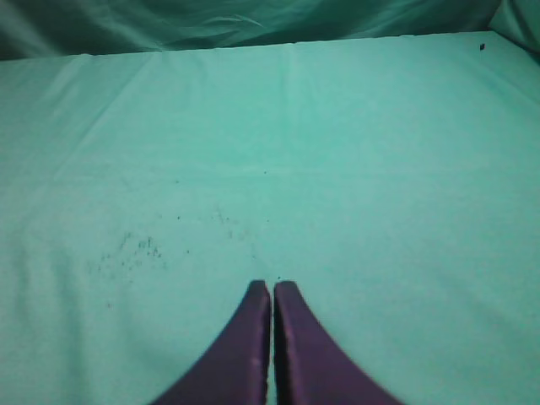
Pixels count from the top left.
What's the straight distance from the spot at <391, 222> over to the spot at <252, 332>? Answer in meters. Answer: 0.257 metres
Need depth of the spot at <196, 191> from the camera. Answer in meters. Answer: 0.386 metres
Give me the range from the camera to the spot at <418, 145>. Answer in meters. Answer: 0.399 metres
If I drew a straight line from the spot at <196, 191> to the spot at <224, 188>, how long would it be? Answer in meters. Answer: 0.027 metres
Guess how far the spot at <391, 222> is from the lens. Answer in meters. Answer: 0.324 metres
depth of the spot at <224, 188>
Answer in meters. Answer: 0.383 metres
